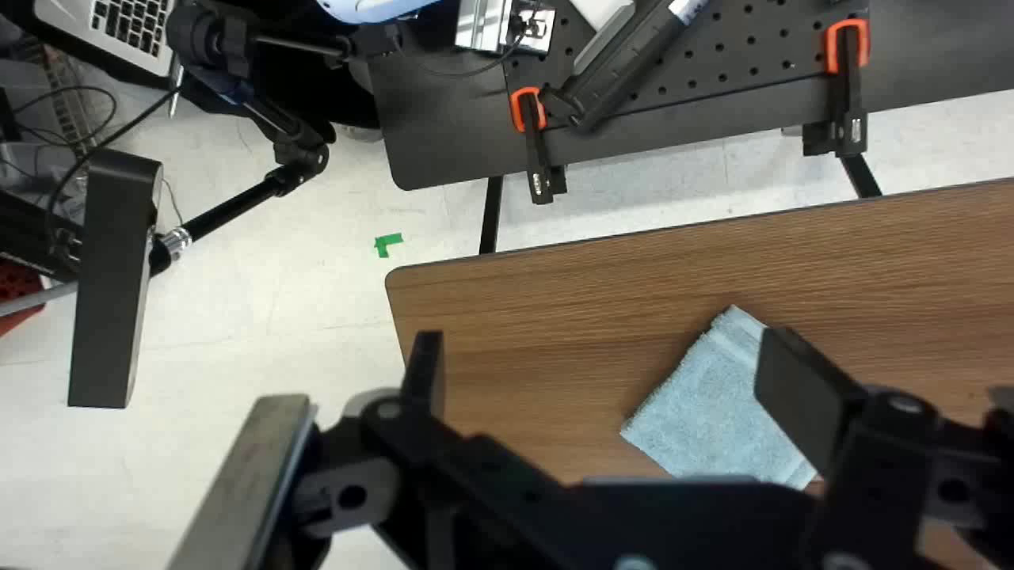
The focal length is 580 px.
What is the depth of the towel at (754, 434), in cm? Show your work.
True size ~ 17.8 cm
Opposite edges: (677, 367), (809, 481)
Apparent size = sqrt((809 - 677)**2 + (481 - 367)**2) = 174 px
Distance = focal length * true size / apparent size = 580 * 17.8 / 174 = 59.3 cm
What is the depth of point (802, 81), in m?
0.51
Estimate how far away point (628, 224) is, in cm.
134.8
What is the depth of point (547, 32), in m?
0.54
